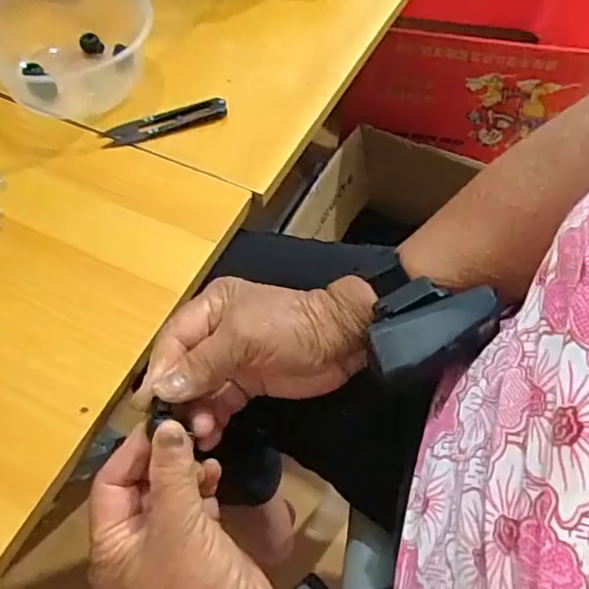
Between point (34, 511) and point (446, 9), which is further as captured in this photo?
point (446, 9)

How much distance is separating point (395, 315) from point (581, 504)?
13.7 cm

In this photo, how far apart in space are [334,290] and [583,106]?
161mm

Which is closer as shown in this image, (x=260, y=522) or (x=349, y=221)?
(x=260, y=522)

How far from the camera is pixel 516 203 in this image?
298mm

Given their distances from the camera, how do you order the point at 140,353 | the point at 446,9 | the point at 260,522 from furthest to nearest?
the point at 446,9
the point at 260,522
the point at 140,353

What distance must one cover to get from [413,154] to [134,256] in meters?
0.614

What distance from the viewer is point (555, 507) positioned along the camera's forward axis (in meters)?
0.171

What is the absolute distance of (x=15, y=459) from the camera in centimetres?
32.5

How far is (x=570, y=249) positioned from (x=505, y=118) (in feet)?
2.432

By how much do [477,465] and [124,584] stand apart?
17.4 cm

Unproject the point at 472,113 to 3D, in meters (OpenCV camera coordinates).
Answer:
(0.271, -0.275, 0.873)

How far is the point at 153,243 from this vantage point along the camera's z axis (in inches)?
15.91

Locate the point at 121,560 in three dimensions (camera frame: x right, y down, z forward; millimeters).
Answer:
(-85, 131, 282)

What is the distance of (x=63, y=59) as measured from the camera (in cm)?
49.9

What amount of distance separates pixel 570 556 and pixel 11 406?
0.302 meters

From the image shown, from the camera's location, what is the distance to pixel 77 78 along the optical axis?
49.4 centimetres

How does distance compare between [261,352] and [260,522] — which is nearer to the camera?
[261,352]

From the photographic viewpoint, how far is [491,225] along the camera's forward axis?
302 mm

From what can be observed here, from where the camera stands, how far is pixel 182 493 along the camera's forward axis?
28.7 centimetres

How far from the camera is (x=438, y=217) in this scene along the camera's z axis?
32.6 centimetres

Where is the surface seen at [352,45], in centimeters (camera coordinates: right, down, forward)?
(6.0, -25.5, 58.8)

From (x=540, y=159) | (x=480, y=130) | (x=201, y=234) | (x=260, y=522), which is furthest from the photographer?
(x=480, y=130)
